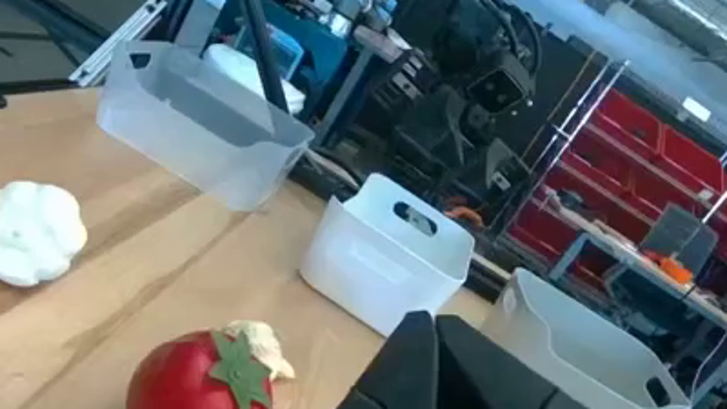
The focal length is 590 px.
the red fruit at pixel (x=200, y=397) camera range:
25cm.
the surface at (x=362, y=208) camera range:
66cm.
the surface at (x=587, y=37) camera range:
455cm.
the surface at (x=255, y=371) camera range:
28cm.
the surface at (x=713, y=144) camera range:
400cm.
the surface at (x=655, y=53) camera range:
446cm.
